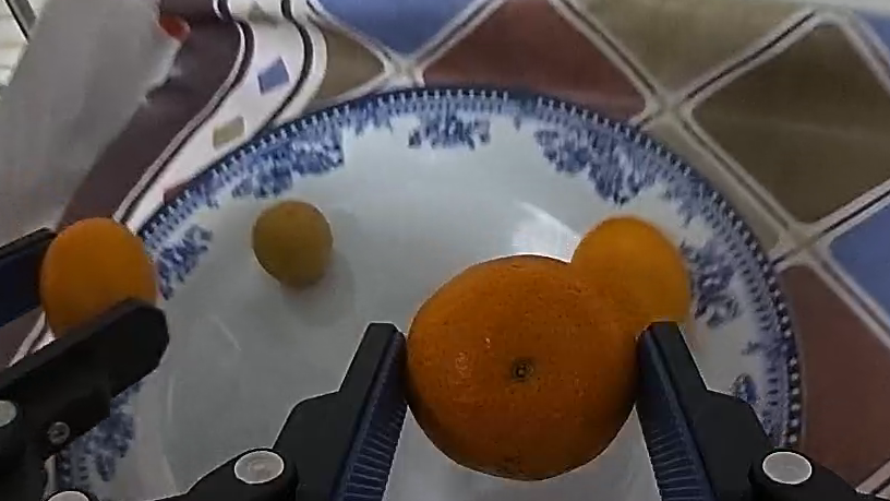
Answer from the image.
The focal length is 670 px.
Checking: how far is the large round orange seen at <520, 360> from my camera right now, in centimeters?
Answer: Roughly 10.5 centimeters.
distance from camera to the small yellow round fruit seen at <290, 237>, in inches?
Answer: I'd say 7.7 inches.
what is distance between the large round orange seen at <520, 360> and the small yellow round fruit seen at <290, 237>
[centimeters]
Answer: About 11.6 centimeters apart.
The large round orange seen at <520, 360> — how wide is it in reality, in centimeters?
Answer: 3.9 centimeters, roughly.
